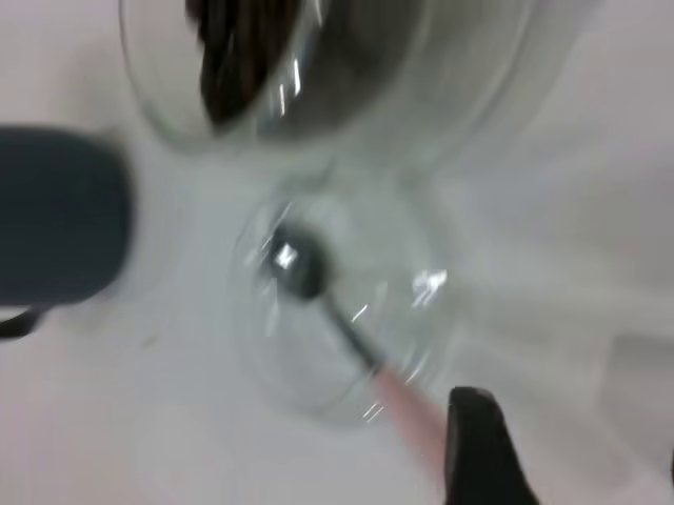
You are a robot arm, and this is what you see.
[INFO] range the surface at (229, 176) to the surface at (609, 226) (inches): 6.4
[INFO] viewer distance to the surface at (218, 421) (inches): 11.2
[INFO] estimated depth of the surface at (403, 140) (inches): 8.2
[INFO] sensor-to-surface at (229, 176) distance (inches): 10.9
